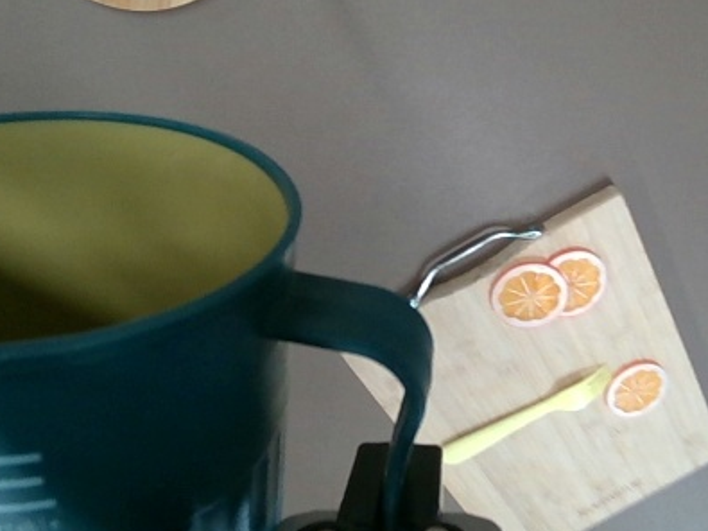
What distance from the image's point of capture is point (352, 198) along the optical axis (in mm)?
478

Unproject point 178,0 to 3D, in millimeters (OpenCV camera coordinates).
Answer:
(-97, -148, 397)

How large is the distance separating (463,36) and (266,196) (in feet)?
1.089

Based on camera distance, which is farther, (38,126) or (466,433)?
(466,433)

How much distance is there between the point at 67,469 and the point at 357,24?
0.367m

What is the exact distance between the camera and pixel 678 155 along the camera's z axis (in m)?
0.489

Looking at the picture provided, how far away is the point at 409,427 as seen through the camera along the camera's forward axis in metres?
0.126

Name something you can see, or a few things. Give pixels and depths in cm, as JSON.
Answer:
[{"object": "cup", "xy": [61, 347], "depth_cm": 9.4}]

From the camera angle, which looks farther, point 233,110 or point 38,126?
point 233,110

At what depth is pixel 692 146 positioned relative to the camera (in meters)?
0.487

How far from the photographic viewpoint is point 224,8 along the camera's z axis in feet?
1.346

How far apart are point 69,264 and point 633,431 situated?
563 mm

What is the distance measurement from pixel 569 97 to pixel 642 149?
0.244 ft

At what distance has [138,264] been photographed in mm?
164

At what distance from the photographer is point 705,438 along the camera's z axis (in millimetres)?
623

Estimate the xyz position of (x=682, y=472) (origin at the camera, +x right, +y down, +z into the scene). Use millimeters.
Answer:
(318, 202, 644)

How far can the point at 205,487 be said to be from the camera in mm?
119

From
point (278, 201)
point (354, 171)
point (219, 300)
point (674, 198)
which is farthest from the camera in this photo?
point (674, 198)
